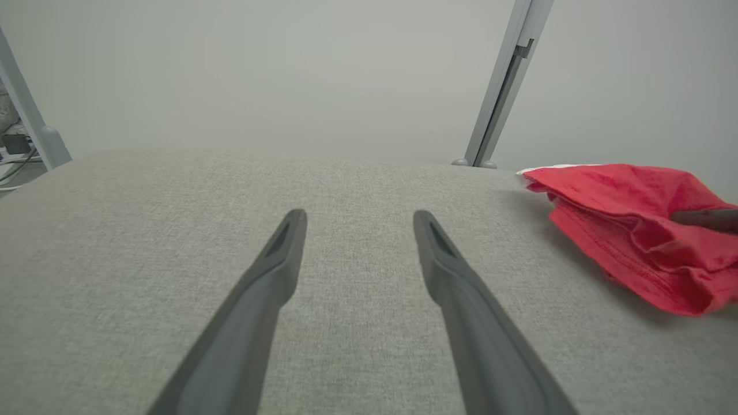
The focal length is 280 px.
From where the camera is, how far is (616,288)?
0.663 ft

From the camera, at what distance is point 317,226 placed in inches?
9.16

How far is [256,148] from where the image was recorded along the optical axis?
0.66 metres

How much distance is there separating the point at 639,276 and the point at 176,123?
78.8cm

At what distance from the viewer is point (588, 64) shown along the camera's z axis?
556mm

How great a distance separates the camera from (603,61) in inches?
21.69

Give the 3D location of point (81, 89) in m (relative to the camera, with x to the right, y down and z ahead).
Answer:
(-0.629, -0.234, 0.578)

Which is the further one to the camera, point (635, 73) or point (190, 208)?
point (635, 73)

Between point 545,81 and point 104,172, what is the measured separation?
740mm

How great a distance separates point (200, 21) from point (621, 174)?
2.236ft

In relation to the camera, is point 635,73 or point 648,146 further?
point 648,146

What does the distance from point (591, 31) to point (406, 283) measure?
640 millimetres

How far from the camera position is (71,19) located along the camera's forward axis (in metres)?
0.50

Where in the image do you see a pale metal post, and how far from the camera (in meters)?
(507,81), 0.591 meters

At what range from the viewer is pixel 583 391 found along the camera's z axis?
0.14 meters

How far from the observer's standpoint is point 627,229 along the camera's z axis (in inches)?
7.36

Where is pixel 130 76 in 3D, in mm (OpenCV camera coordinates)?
(-500, -251, 566)
